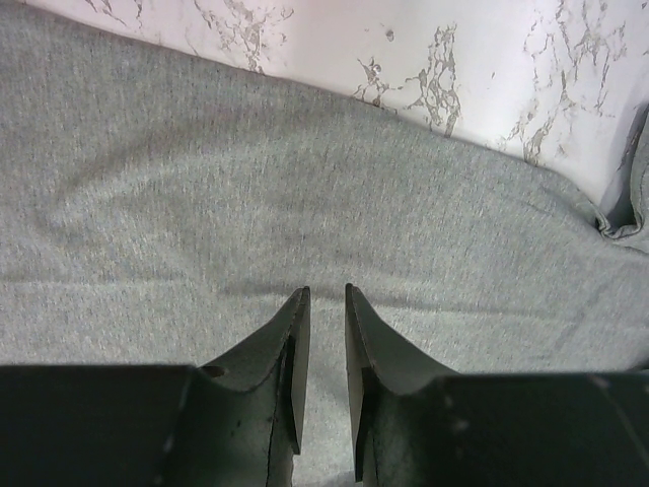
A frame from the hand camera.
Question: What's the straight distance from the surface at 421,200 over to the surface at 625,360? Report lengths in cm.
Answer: 26.9 centimeters

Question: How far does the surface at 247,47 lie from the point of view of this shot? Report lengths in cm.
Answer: 19.8 centimeters

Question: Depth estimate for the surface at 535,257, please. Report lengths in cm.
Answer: 28.6 centimeters

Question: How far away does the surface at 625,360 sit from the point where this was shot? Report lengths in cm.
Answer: 35.5 centimeters

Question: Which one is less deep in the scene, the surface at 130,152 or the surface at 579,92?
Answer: The surface at 130,152

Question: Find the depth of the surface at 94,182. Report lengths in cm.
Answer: 20.6 centimeters

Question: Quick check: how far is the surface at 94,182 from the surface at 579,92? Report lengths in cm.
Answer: 28.7 centimeters

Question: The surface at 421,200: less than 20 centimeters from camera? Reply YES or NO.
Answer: NO

